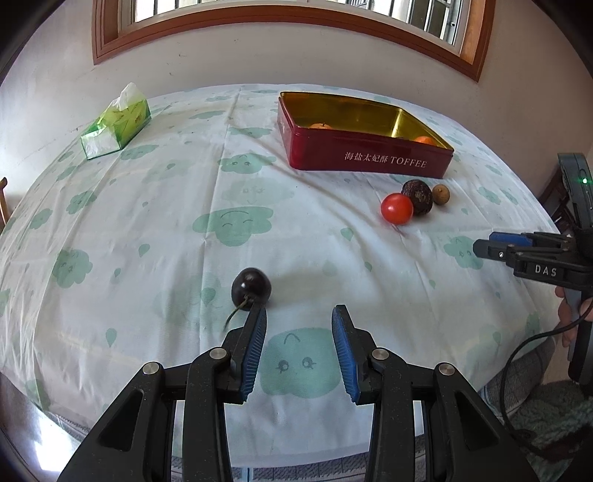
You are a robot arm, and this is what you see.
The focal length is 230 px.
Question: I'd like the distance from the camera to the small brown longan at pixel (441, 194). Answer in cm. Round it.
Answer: Roughly 23 centimeters.

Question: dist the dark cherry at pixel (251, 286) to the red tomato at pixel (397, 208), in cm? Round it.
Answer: Roughly 14 centimeters.

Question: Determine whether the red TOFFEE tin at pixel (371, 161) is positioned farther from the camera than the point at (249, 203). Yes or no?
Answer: Yes.

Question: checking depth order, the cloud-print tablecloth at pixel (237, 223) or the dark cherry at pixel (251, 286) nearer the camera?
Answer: The dark cherry.

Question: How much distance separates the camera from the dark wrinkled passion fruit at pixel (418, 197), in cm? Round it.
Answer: Roughly 21 centimeters.

